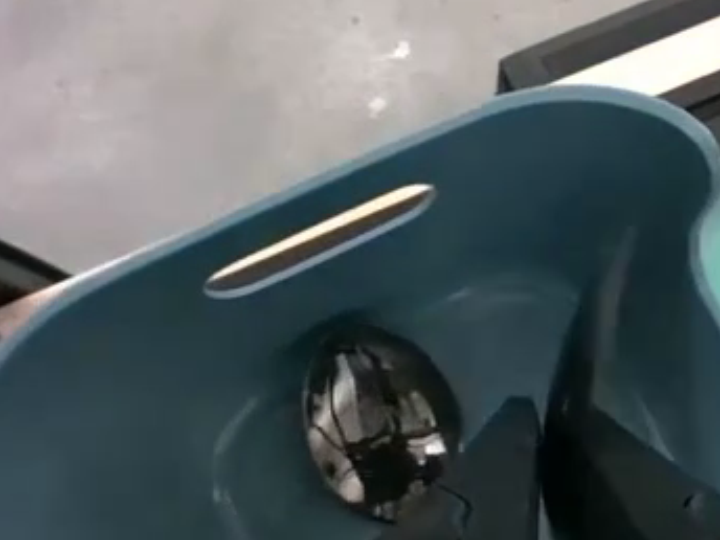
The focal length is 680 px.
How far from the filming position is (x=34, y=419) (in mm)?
130

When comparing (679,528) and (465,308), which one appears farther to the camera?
(465,308)

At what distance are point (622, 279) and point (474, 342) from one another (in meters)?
0.043

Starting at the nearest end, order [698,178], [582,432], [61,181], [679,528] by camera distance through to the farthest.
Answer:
[679,528]
[582,432]
[698,178]
[61,181]

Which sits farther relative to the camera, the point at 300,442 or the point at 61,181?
the point at 61,181

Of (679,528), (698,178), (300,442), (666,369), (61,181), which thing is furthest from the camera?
(61,181)

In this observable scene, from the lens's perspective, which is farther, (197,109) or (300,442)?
(197,109)

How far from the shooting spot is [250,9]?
1.200 metres

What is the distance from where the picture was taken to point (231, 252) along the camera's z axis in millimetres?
129

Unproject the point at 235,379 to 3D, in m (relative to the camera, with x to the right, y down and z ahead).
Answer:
(-0.029, 0.027, 0.172)

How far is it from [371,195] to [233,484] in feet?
0.287

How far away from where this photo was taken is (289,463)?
0.175 m

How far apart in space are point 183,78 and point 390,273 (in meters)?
1.103

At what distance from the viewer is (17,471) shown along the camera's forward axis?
128 mm

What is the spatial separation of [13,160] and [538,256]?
1.176 meters

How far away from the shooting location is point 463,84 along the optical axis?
1.119 meters

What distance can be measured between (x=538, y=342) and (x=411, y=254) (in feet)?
0.154

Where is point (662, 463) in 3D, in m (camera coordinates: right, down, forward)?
(0.035, 0.023, 0.074)

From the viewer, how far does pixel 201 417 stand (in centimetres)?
17.1

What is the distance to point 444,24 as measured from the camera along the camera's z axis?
115.2cm

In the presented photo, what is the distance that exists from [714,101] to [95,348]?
167 mm

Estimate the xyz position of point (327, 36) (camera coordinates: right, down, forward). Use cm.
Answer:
(-4.8, -38.5, 117.2)

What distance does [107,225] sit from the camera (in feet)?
3.718
